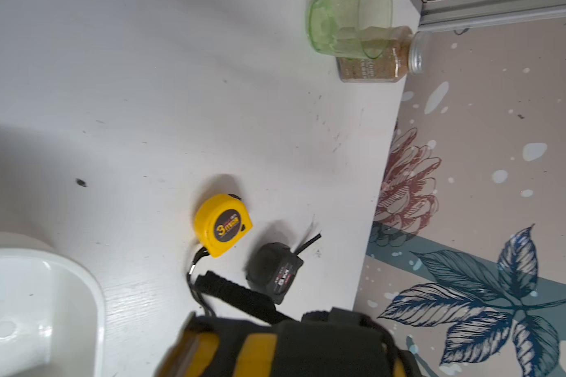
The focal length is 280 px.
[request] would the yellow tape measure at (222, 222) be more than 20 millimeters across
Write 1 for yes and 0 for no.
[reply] 1
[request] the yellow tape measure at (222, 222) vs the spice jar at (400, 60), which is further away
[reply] The more distant is the spice jar.
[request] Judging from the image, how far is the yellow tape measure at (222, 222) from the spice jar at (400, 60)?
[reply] They're about 0.279 meters apart.
